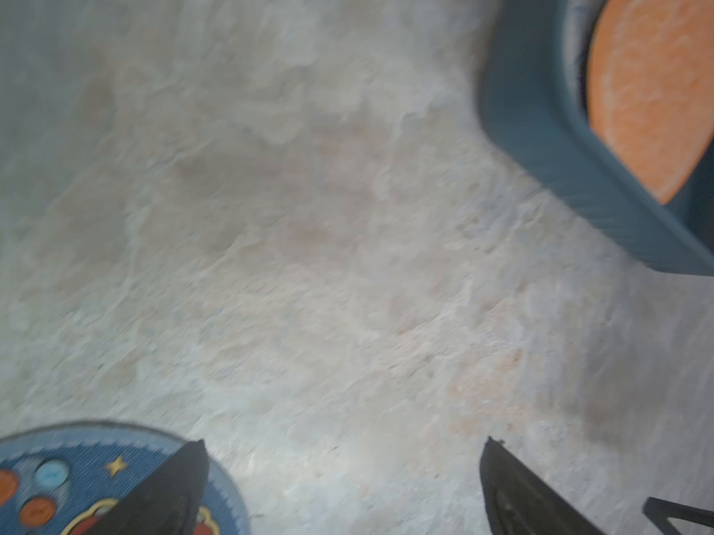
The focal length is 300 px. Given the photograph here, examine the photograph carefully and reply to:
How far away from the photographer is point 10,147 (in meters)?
0.13

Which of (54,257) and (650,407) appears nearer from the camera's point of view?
(54,257)

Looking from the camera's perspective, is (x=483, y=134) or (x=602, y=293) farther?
(x=602, y=293)

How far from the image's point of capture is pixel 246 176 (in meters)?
0.17

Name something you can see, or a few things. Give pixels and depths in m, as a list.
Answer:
- blue coaster [20, 478]: 0.131 m

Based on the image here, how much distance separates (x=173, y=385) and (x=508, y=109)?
0.27 metres

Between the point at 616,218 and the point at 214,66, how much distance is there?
1.086 ft

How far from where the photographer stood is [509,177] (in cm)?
25.9

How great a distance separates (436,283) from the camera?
23.1 cm

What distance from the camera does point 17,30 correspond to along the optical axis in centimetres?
12.9

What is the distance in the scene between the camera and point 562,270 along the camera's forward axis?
0.969 ft

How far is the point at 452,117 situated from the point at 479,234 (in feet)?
0.28

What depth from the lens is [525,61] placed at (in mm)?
191

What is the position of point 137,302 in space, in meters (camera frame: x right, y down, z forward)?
(-0.113, 0.017, 0.150)

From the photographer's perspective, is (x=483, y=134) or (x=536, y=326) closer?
(x=483, y=134)

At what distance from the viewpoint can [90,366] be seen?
14.2 cm

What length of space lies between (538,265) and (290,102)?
0.25m

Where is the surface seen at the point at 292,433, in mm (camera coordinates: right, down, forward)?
(-41, 100, 188)
